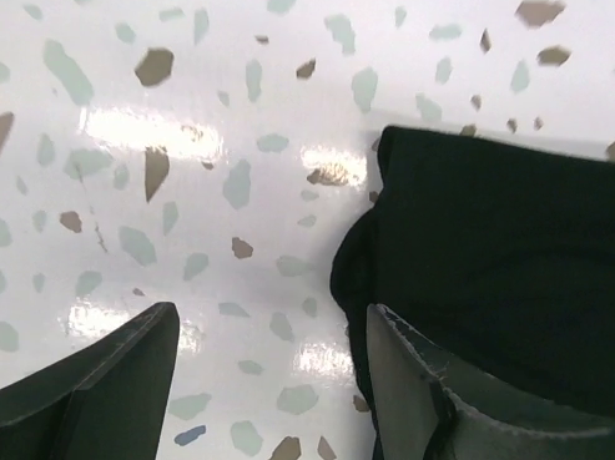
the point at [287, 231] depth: 8.8 inches
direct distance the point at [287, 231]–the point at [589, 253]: 5.3 inches
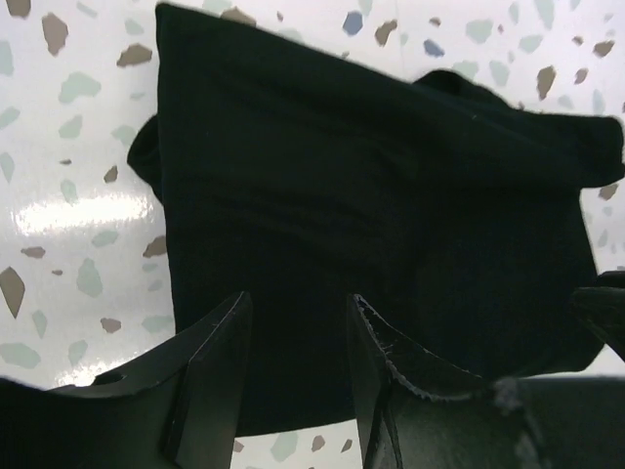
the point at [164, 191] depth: 6.8 inches
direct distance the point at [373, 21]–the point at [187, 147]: 6.0 inches
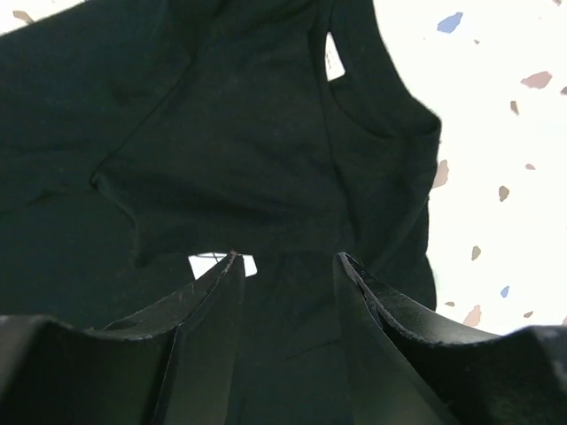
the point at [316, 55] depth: 9.4 inches
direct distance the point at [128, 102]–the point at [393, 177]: 8.0 inches
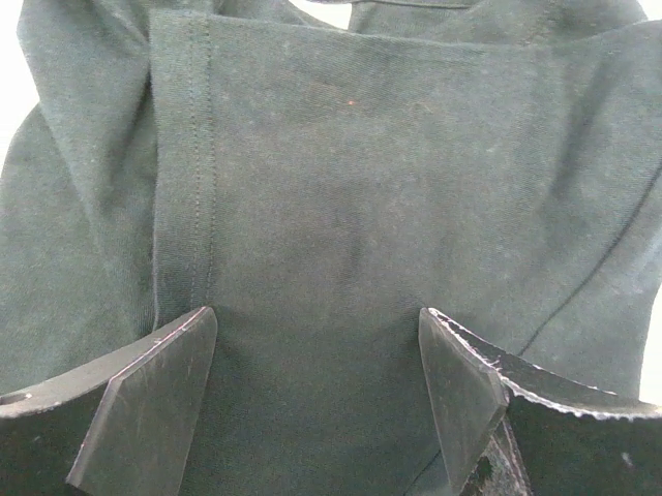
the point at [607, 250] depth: 6.1 inches
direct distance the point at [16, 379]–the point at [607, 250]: 8.7 inches
